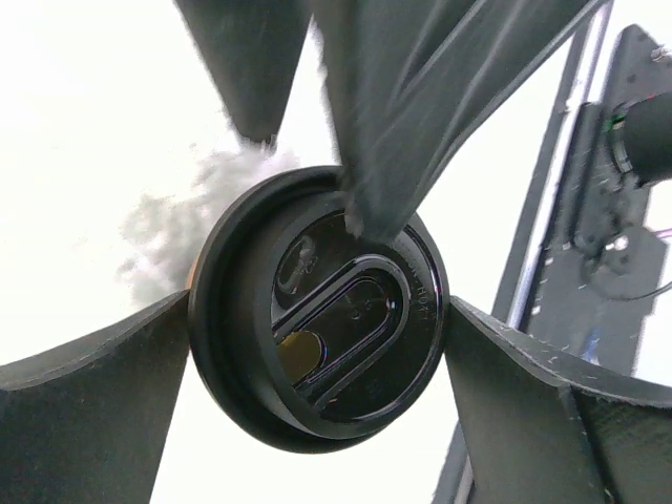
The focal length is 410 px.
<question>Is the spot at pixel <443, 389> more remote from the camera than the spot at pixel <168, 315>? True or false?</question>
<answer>true</answer>
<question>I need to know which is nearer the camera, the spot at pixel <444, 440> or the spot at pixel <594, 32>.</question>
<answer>spot at pixel <444, 440></answer>
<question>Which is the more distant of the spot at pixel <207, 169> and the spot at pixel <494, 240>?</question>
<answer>spot at pixel <494, 240></answer>
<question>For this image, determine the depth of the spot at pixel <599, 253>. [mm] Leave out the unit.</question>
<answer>307</answer>
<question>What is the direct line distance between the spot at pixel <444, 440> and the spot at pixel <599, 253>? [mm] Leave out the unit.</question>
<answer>183</answer>
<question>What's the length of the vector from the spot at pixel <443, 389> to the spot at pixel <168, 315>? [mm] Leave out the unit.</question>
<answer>191</answer>
